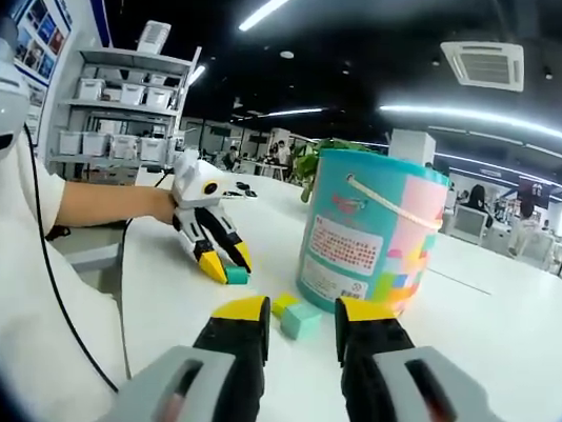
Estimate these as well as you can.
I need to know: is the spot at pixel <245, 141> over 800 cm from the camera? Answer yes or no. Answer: No
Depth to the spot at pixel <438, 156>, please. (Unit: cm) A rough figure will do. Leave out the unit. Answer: 513
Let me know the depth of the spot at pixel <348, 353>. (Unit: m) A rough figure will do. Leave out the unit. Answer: 0.07
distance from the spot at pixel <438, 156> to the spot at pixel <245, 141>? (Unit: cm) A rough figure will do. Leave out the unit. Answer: 576
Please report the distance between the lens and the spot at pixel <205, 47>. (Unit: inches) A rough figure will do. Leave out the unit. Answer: 117
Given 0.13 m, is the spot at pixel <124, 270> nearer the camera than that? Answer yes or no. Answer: No
